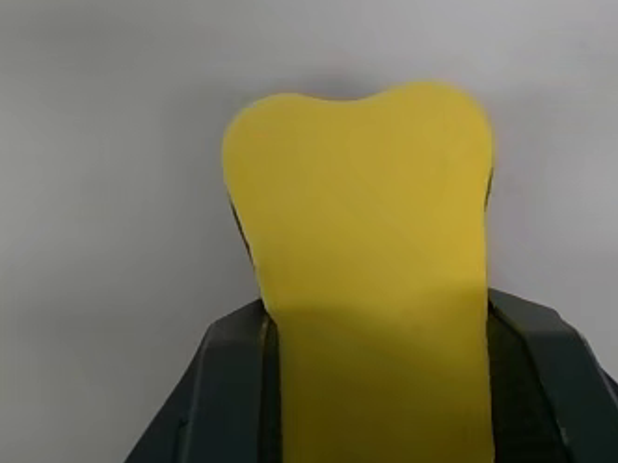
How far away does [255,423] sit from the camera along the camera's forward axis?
67 millimetres

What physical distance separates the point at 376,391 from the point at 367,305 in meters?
0.010

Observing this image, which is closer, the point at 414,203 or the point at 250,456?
the point at 250,456

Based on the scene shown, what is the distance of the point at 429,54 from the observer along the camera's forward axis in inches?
4.92

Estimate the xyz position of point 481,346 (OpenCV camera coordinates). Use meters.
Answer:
(0.020, 0.014, 0.087)

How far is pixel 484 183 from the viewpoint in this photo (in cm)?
9.2

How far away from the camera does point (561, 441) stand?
6.6 cm

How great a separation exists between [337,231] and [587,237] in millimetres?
49

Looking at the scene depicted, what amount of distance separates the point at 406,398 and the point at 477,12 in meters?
0.073

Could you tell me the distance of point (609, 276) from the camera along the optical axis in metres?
0.115

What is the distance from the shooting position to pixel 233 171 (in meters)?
0.092

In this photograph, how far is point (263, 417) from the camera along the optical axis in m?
0.070

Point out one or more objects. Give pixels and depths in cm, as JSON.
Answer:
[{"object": "eraser", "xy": [369, 352], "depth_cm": 8.7}]

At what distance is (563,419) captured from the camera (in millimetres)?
68

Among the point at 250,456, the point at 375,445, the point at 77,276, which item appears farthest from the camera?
the point at 77,276

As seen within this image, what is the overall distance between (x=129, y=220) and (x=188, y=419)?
0.170ft

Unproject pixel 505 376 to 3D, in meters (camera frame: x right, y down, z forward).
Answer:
(0.022, 0.016, 0.082)
